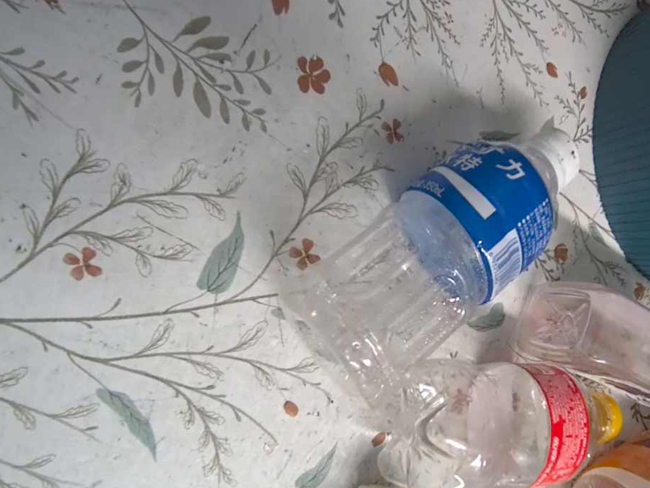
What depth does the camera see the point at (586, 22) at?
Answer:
The point at (586, 22) sits 296 millimeters from the camera.
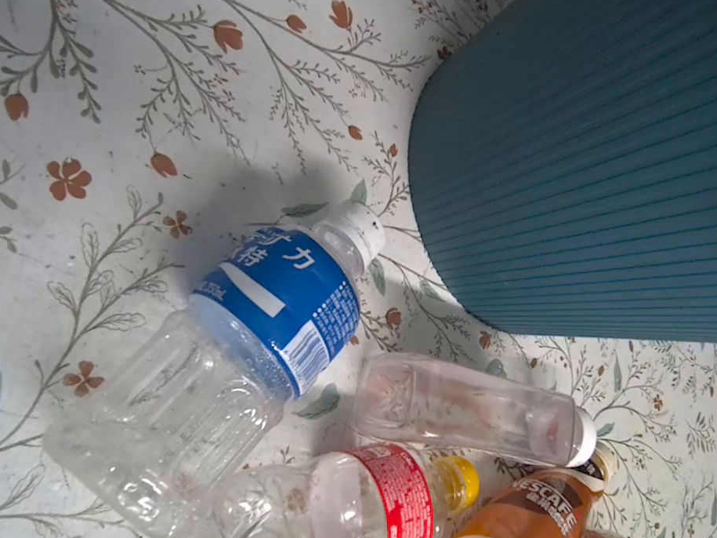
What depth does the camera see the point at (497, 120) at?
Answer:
The point at (497, 120) sits 273 millimeters from the camera.
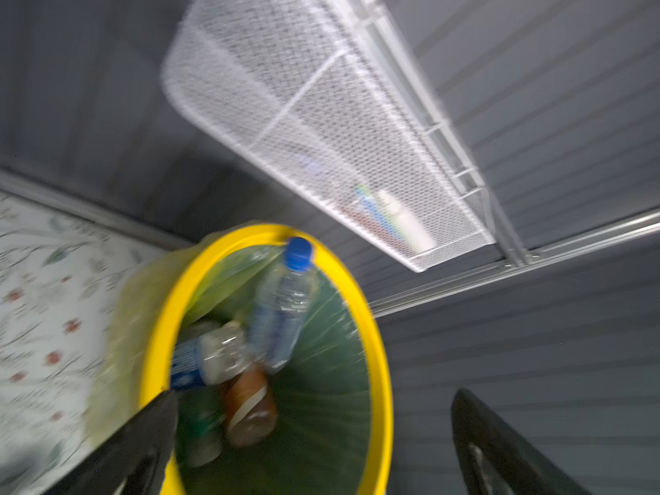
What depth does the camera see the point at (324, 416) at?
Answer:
The point at (324, 416) sits 347 millimeters from the camera.
